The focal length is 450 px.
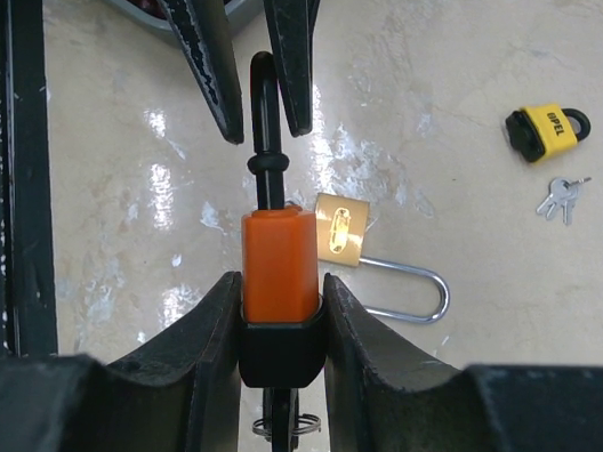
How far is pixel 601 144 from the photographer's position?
0.414m

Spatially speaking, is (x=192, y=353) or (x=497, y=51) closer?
(x=192, y=353)

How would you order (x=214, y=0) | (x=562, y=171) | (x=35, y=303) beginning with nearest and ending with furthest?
(x=214, y=0)
(x=35, y=303)
(x=562, y=171)

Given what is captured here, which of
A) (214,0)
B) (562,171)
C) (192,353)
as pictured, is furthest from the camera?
(562,171)

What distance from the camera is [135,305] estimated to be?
37.7cm

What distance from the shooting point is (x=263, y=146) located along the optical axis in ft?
0.361

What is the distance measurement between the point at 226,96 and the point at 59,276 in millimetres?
336

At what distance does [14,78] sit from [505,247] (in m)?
0.477

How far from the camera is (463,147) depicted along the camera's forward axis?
0.411m

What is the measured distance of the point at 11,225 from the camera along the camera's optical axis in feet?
1.273

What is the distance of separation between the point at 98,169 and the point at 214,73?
0.333m

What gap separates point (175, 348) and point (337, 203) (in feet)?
1.008

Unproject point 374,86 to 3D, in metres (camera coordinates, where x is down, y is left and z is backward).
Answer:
(-0.130, -0.067, -0.421)

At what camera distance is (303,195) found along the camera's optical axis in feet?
1.307

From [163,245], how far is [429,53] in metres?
0.305

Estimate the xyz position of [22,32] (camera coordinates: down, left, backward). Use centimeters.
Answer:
(-18.8, 27.1, -42.5)

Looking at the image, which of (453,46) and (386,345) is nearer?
(386,345)

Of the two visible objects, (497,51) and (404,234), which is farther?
(497,51)

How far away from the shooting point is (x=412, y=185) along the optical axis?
403mm

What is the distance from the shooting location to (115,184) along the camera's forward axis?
1.304 feet

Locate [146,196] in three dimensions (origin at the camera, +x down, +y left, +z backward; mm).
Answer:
(-26, 138, -396)

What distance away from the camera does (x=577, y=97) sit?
42.3 cm

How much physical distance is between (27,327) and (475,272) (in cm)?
38.6
